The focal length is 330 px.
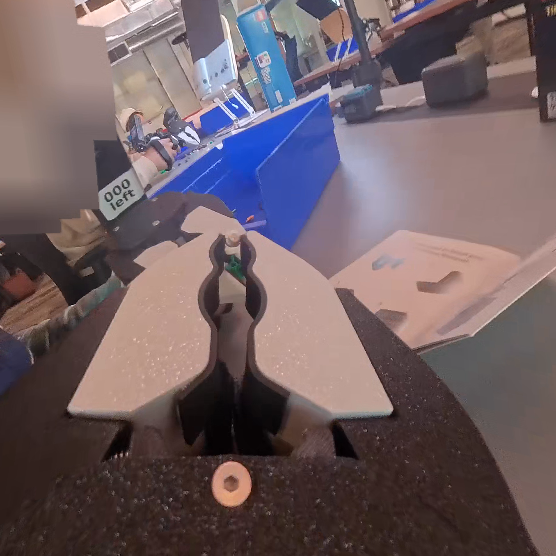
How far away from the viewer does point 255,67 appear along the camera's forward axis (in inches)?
31.48

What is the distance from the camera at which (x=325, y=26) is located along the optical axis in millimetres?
2576

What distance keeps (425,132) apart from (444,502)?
20.55 inches

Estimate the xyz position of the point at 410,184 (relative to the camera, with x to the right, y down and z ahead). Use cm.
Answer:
(14.2, -10.6, 38.0)

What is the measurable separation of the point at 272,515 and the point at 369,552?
0.52 inches

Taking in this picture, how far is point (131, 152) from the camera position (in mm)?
978

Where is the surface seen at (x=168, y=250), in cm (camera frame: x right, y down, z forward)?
(-7.5, -1.9, 21.3)

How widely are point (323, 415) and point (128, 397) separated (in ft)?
0.126

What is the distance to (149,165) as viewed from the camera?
964 millimetres

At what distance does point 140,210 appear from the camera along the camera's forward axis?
259mm

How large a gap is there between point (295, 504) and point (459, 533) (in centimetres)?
2.3

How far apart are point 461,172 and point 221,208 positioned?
0.865 feet

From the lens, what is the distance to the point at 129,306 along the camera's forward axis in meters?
0.085

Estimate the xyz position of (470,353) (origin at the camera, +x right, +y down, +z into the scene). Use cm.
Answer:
(10.2, 4.0, 19.8)

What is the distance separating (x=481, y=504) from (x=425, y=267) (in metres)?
0.221

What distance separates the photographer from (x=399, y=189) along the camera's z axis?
38.0cm

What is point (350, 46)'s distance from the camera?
8.576 feet

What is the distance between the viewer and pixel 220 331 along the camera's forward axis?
0.302 metres
